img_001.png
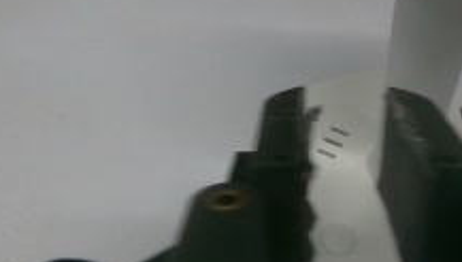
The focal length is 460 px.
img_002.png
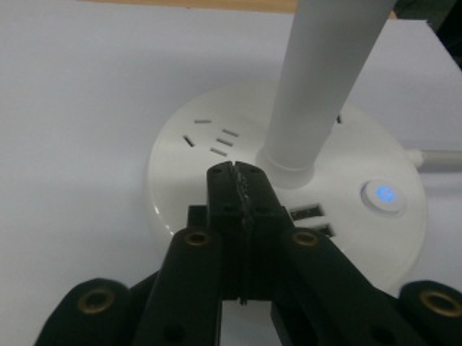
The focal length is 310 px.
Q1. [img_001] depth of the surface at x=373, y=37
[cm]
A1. Looks like 27.1 cm.

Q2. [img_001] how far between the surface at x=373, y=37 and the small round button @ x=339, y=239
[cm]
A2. Close to 15.9 cm.

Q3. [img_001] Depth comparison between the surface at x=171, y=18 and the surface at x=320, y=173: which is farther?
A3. It's the surface at x=171, y=18.

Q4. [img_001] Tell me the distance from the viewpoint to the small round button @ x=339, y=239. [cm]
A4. 15.2 cm, roughly.

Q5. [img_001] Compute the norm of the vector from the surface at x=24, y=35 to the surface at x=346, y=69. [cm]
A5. Around 19.8 cm.

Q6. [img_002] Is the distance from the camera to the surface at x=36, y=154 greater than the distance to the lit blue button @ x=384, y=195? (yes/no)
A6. yes

